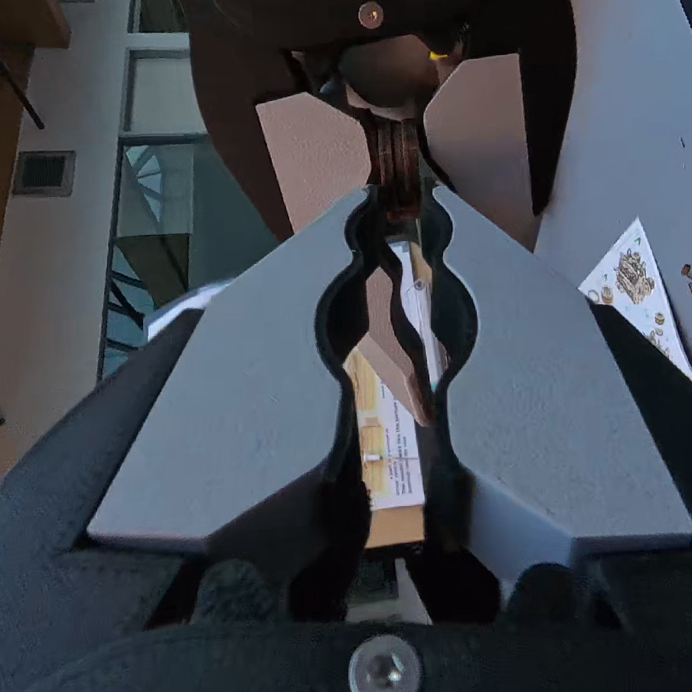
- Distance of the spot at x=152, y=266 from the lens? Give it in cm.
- 491.2 cm from the camera.
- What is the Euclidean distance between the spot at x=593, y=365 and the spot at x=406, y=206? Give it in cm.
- Somewhere around 8.1 cm.
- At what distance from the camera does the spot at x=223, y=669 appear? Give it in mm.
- 57 mm, roughly.
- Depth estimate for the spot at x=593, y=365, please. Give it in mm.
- 83 mm, roughly.
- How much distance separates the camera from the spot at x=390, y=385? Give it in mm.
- It's roughly 181 mm from the lens.
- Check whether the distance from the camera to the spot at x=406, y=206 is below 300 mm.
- yes
